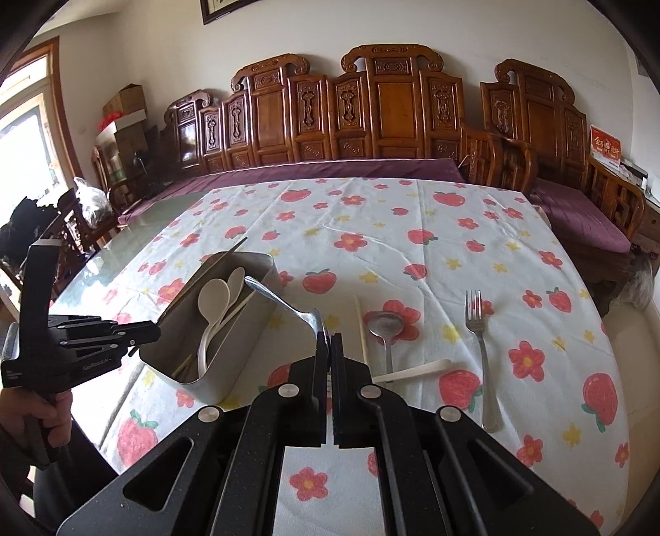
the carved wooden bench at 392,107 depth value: 1034mm
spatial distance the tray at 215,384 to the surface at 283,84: 1490mm
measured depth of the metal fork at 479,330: 265mm
